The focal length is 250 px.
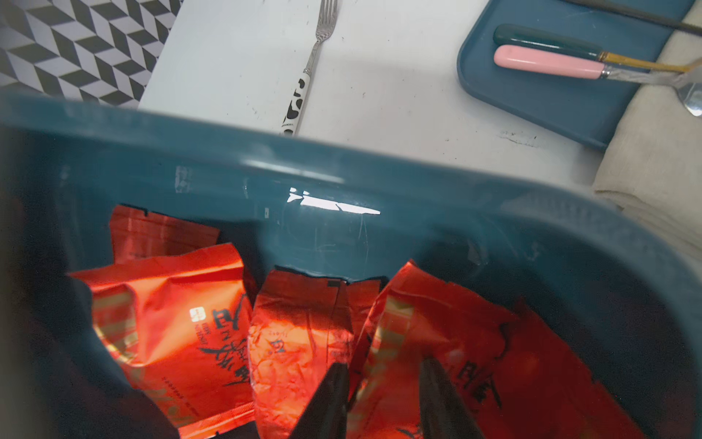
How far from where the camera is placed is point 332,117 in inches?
10.62

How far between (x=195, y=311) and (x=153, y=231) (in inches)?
1.80

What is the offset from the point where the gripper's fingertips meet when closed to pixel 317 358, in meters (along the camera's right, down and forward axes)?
(-0.024, 0.001, 0.010)

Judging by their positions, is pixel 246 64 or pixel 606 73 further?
pixel 246 64

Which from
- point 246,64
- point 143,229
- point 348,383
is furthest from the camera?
point 246,64

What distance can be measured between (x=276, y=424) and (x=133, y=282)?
0.08m

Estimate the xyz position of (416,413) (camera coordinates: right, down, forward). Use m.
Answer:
(0.021, 0.069, 0.098)

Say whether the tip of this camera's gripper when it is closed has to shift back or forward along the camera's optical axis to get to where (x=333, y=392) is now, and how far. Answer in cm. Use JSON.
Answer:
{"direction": "back", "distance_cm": 2.2}

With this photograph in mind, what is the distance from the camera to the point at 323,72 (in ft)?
0.93

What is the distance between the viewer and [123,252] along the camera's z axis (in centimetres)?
11.5

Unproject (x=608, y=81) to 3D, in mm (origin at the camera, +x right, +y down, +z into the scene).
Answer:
(203, -113, 204)

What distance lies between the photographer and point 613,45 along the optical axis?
0.676ft

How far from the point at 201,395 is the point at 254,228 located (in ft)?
0.26

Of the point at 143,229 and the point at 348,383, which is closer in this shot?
the point at 348,383

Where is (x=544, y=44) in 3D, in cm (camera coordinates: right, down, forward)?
(15.9, -14.9, 21.5)

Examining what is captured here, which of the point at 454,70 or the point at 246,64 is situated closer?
the point at 454,70

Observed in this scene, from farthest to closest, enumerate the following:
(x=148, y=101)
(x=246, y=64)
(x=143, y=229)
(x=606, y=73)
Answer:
(x=148, y=101) > (x=246, y=64) > (x=606, y=73) > (x=143, y=229)

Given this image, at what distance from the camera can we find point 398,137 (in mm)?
245

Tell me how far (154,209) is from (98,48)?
447mm

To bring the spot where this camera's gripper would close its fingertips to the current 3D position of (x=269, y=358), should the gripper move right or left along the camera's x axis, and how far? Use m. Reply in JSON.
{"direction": "left", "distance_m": 0.043}

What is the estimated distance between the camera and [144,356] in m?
0.10

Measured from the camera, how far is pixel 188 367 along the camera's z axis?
10.9 cm

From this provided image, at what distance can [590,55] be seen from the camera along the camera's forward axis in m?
0.20

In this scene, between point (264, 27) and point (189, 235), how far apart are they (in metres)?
0.32

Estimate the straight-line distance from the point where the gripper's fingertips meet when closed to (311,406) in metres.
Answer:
0.03

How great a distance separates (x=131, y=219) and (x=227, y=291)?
0.196ft

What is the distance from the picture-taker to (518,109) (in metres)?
0.21
